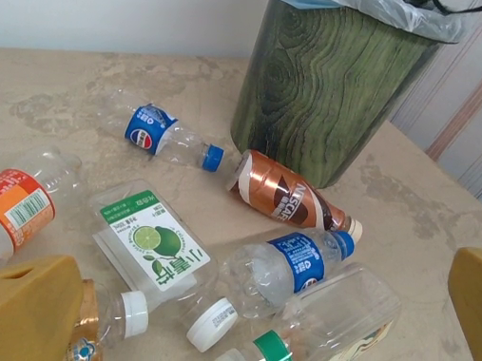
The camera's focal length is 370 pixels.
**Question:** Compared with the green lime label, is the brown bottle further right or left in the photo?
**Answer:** right

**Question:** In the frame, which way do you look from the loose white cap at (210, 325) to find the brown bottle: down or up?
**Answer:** up

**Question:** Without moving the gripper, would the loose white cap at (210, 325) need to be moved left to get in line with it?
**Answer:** No.

